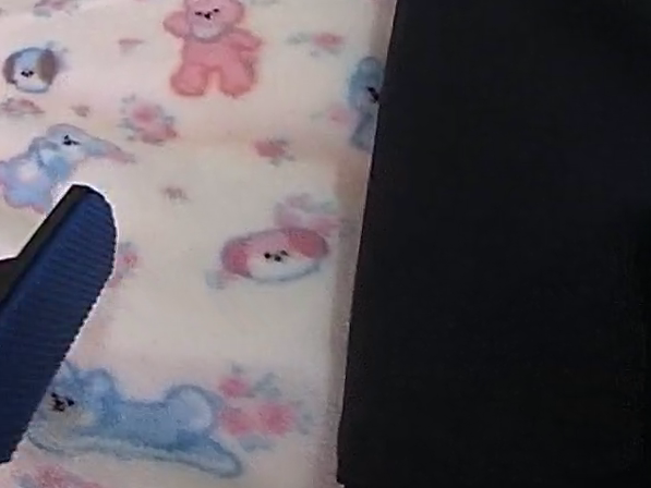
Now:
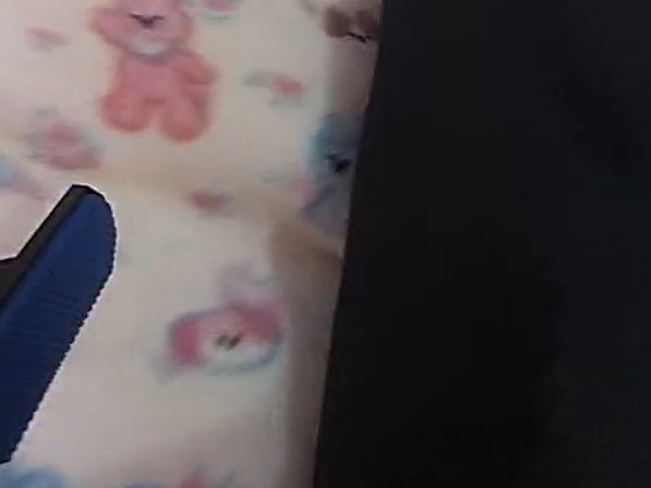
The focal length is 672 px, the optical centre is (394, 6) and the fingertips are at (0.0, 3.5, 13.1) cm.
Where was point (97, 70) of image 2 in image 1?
[167, 57]
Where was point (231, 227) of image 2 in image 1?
[279, 159]
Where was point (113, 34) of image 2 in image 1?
[180, 29]
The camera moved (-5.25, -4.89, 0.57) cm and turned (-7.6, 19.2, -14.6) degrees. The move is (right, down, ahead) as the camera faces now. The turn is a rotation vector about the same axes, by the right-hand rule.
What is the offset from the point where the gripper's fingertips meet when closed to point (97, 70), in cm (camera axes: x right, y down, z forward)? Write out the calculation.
In image 1: (167, 57)
Lens distortion: large, but it mostly cancels out here
Without the rotation = (167, 57) rotated by (7.6, -19.2, 14.6) degrees = (-123, -135)
Shift in x = -123 - 97 = -220 px
Pixels from centre = -123 - 394 = -517 px
Depth = (focal length · move right - pixels from centre · move ahead) / shift = (672 · (-5.25) - (-517) · 0.57) / (-220) = (-3528 - (-294.69)) / (-220) = -3233.31 / (-220) = 14.7 cm
Right of the camera ≈ -7.0 cm
Down from the camera ≈ 1.5 cm
From the fingertips = (right, down, depth) - fingertips = (-7.0, 1.5, 14.7) - (0.0, 3.5, 13.1) = (-7.0, -2.0, 1.6) cm
Would the fingertips close on that exact spot? no
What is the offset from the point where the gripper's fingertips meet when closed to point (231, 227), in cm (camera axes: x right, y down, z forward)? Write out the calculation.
In image 1: (279, 159)
Lens distortion: large, but it mostly cancels out here
Without the rotation = (279, 159) rotated by (7.6, -19.2, 14.6) degrees = (1, 13)
Shift in x = 1 - 231 = -230 px
Pixels from centre = 1 - 394 = -393 px
Depth = (focal length · move right - pixels from centre · move ahead) / shift = (672 · (-5.25) - (-393) · 0.57) / (-230) = (-3528 - (-224.01)) / (-230) = -3303.99 / (-230) = 14.4 cm
Right of the camera ≈ -3.7 cm
Down from the camera ≈ 5.0 cm
From the fingertips = (right, down, depth) - fingertips = (-3.7, 5.0, 14.4) - (0.0, 3.5, 13.1) = (-3.7, 1.5, 1.3) cm
Would the fingertips close on that exact spot? no
